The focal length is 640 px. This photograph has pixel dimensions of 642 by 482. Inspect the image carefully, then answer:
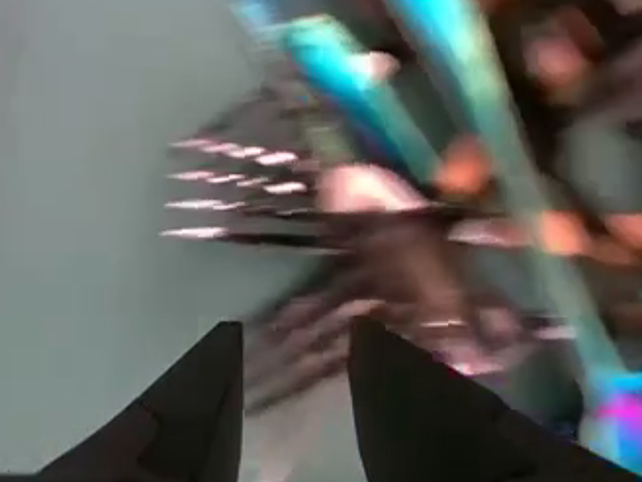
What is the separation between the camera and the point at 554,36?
19.6 centimetres

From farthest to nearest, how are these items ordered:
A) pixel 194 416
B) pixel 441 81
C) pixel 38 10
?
pixel 441 81
pixel 38 10
pixel 194 416

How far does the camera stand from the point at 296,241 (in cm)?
17.2

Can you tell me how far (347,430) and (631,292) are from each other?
0.287ft

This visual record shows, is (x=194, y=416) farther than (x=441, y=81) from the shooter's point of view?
No

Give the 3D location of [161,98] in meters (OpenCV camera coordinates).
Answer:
(-0.043, -0.038, 0.165)

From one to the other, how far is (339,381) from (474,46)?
98mm

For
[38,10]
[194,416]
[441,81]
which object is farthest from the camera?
[441,81]

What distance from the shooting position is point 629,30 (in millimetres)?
200

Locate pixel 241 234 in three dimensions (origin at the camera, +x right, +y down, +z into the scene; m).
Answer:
(-0.022, -0.002, 0.172)

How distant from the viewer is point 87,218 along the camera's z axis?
0.518 ft

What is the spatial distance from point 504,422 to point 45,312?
12.2 cm

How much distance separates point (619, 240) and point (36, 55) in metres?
0.165

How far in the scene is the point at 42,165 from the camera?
0.504 ft

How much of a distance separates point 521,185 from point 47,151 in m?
0.126

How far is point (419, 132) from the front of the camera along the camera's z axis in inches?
6.90

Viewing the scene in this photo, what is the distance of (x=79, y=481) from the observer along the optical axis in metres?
0.034

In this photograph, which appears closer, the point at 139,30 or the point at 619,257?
the point at 139,30

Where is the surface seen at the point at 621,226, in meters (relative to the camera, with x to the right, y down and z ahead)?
(0.083, -0.004, 0.190)

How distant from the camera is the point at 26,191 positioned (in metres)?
0.152

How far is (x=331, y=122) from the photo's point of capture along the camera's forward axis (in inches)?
6.75

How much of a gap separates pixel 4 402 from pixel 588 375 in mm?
157
